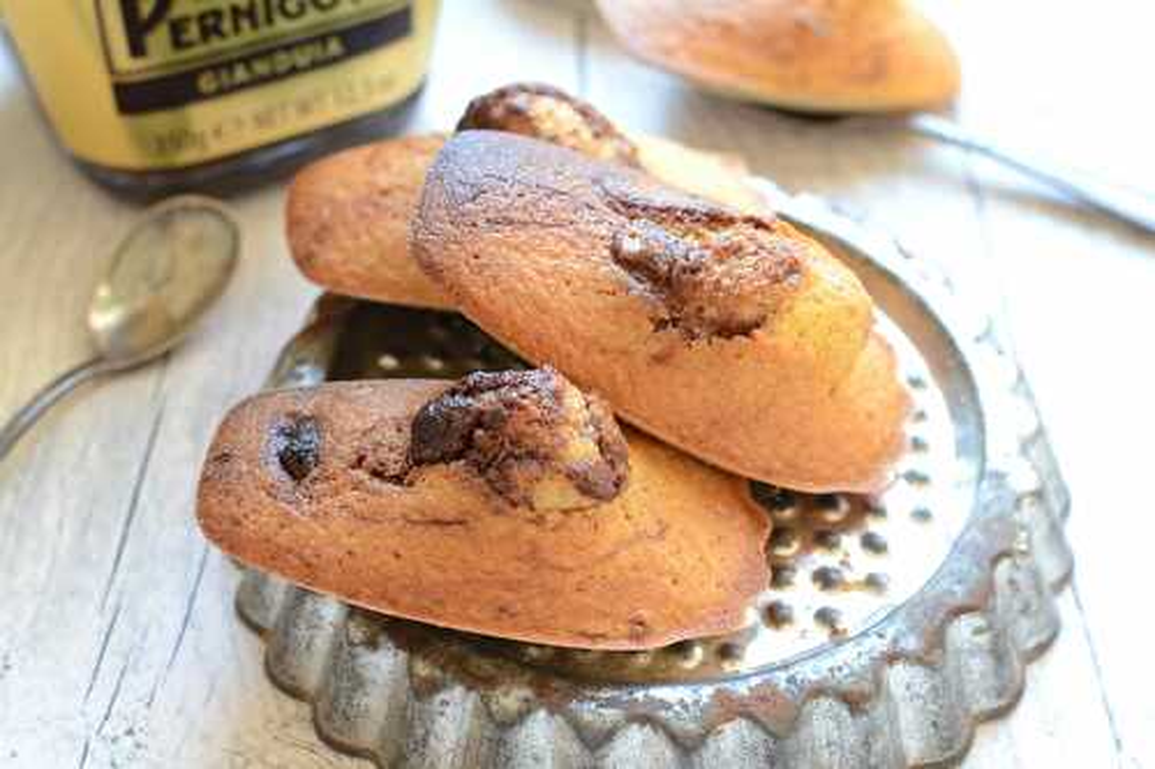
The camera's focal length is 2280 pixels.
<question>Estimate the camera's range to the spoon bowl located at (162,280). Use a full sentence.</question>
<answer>The range from the camera to the spoon bowl located at (162,280) is 39.2 cm.</answer>
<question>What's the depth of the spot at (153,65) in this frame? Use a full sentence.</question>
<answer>The estimated depth of the spot at (153,65) from the camera is 38.2 cm.</answer>
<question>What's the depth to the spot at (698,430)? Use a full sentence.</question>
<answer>In camera coordinates, the spot at (698,430) has a depth of 31.0 cm.</answer>
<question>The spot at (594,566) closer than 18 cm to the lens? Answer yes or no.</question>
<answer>No</answer>
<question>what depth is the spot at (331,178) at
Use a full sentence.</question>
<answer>The camera sees the spot at (331,178) at a depth of 35.3 cm.</answer>
